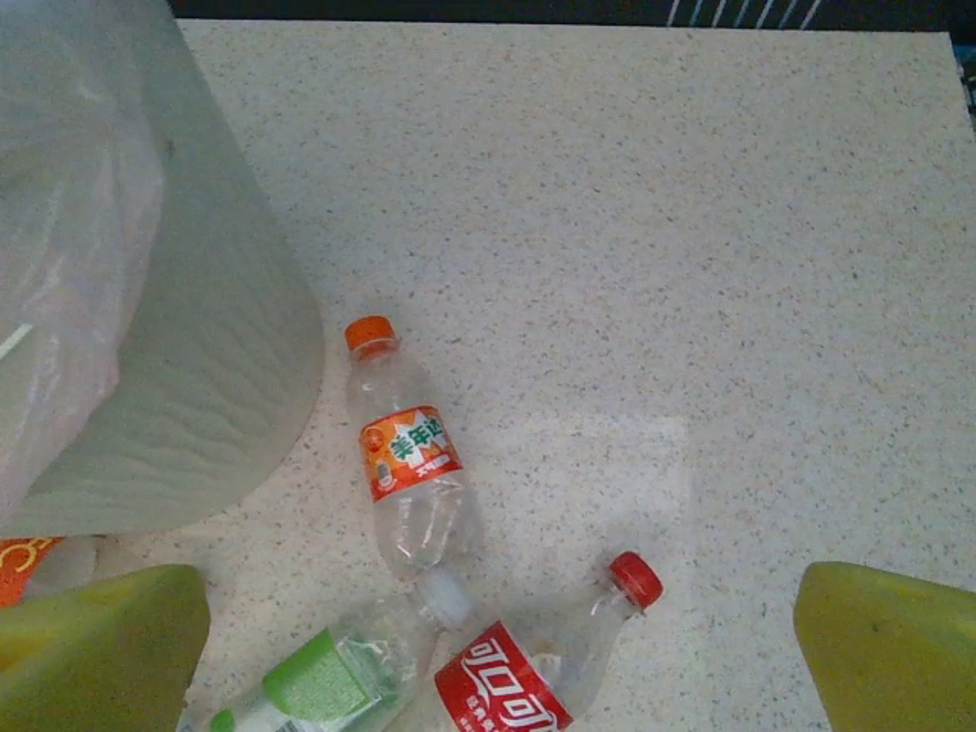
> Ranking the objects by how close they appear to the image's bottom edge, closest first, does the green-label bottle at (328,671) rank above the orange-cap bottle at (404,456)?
Yes
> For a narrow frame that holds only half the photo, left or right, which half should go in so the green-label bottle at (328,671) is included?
Left
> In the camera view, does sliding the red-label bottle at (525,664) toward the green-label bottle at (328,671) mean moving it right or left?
Left
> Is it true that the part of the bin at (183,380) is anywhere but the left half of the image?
No
